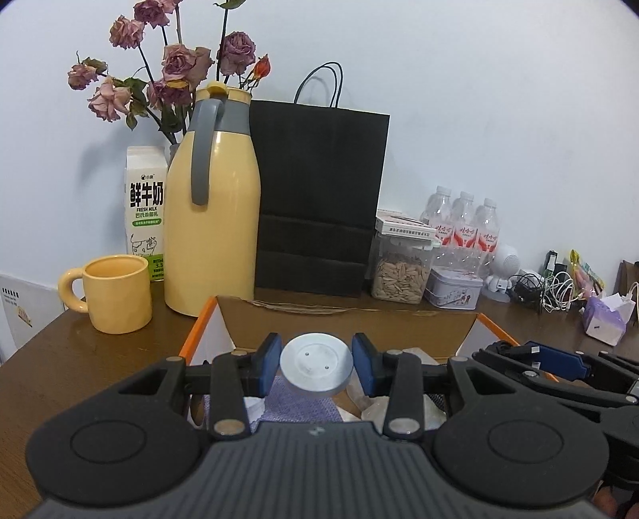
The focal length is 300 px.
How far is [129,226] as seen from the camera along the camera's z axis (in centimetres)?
41.4

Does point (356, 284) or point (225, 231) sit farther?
point (356, 284)

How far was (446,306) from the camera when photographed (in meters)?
0.530

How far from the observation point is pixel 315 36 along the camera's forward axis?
0.485 m

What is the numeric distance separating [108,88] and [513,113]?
83.4cm

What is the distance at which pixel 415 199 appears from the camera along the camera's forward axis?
607mm

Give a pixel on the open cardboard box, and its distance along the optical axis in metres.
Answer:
(348, 326), 0.327 metres

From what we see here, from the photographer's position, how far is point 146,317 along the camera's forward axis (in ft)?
1.123

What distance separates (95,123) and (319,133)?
558 millimetres

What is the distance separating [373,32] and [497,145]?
38.1 cm

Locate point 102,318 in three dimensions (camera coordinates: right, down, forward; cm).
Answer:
(-26.6, 6.4, 29.6)

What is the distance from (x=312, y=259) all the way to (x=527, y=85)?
710 mm

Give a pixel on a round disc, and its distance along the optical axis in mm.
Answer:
(316, 366), 130 mm

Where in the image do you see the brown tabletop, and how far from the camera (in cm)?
[80,351], 25.6 cm

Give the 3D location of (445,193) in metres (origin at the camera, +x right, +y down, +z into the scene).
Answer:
(0.269, -0.155, 0.572)

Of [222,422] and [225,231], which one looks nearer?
[222,422]

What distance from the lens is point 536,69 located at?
0.493m

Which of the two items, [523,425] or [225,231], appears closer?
[523,425]

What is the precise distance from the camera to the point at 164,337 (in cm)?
32.6

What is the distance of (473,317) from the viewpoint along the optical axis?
0.344m
